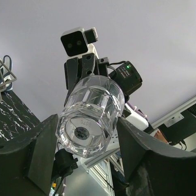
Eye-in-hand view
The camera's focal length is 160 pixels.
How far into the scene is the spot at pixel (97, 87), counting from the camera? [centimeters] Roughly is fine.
That's 16 centimeters.

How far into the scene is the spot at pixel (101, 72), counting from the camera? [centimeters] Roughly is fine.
That's 28 centimeters.

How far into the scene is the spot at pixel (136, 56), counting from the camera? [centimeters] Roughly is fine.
That's 79 centimeters.

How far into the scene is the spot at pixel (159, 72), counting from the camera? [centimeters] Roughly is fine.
That's 82 centimeters.

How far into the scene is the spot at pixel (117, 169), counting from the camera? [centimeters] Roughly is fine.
That's 145 centimeters.

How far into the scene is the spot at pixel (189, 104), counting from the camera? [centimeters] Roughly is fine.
That's 86 centimeters.

